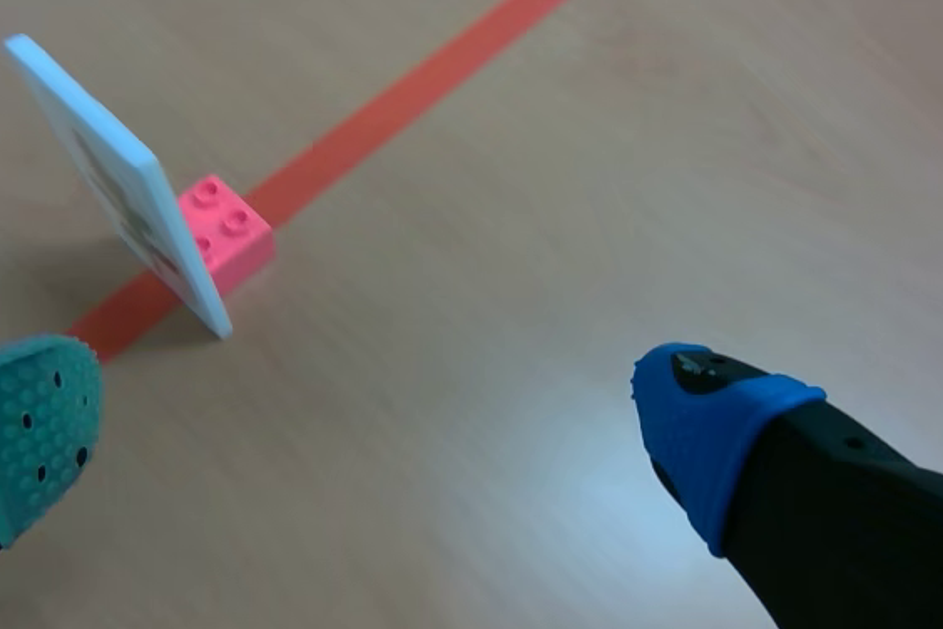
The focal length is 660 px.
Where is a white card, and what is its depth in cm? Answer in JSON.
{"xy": [116, 163], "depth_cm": 15.8}
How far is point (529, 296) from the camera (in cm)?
25.1
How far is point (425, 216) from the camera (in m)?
0.262
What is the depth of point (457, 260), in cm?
25.5
